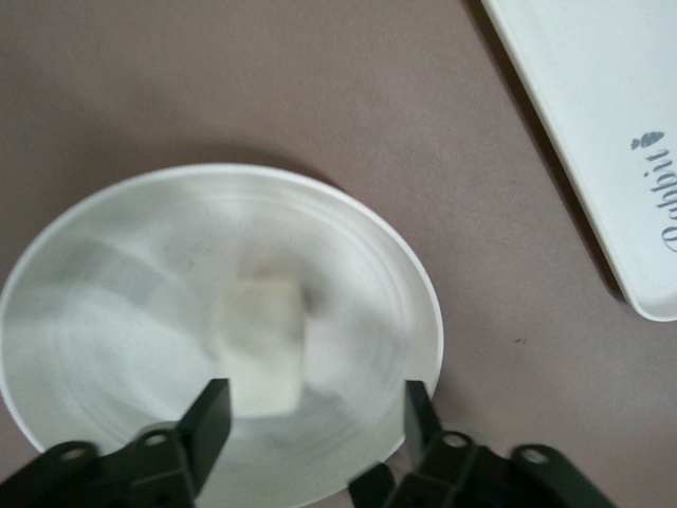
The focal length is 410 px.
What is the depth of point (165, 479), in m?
0.088
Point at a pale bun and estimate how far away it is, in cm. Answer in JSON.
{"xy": [262, 343], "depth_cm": 18.5}
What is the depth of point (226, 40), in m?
0.157
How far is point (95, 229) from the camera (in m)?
0.159
